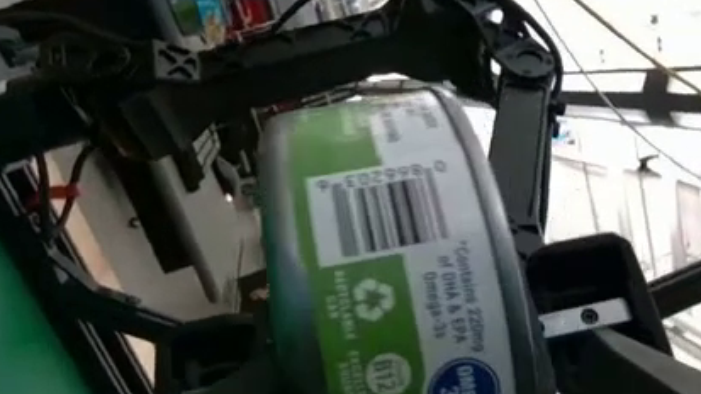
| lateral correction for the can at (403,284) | Left. |
